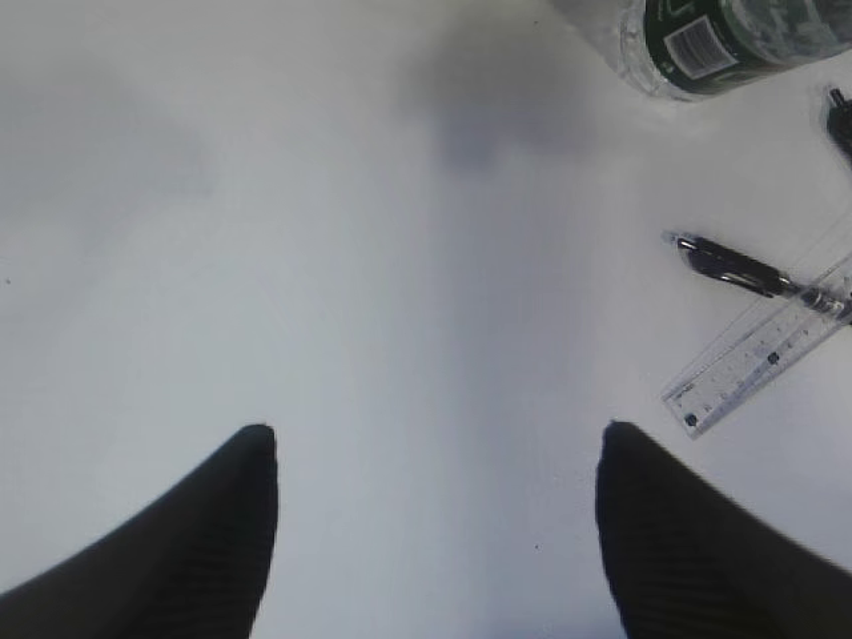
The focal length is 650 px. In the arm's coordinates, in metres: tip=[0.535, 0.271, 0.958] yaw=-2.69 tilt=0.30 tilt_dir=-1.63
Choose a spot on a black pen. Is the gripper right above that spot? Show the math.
Black pen: pixel (739, 261)
Going straight down, the gripper lands at: (372, 324)
Error right in the image ≈ 0.176 m
Error up in the image ≈ 0.029 m
Image right, in the arm's axes = (cos(yaw), sin(yaw)) = (cos(-2.69), sin(-2.69)) = (-0.900, -0.436)
Image up, in the arm's axes = (-sin(yaw), cos(yaw)) = (0.436, -0.900)
Move = error right · image right + error up · image up = 0.176 · (-0.900, -0.436) + 0.029 · (0.436, -0.900) = (-0.146, -0.103) m
Target = tip + move = (0.535, 0.271) + (-0.146, -0.103) = (0.389, 0.168) m
Length of the move = √((-0.146)² + (-0.103)²) = 0.179 m
Lined up (within 0.02 m)? 0.179 ≥ 0.02, so no
